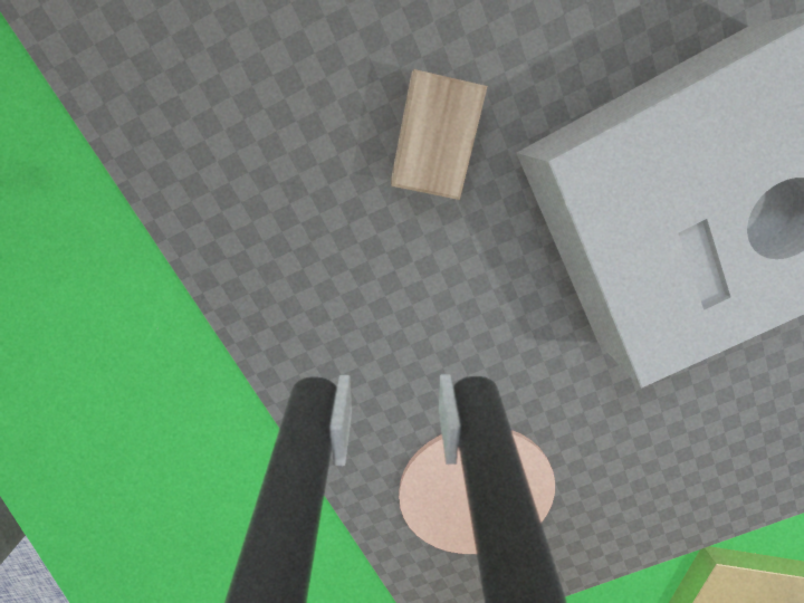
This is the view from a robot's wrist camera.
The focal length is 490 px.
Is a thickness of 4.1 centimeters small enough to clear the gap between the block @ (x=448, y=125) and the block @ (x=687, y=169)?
no
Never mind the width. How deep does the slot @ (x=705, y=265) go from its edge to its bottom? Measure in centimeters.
0.4 centimeters
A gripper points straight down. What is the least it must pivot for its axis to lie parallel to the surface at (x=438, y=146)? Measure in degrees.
90°
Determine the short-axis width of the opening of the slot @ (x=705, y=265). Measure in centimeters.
1.1 centimeters
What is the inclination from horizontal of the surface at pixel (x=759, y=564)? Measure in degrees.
90°
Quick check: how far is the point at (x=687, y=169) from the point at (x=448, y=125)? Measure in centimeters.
8.9 centimeters
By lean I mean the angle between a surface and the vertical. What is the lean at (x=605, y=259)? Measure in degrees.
90°
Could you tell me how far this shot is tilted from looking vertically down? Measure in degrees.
21°
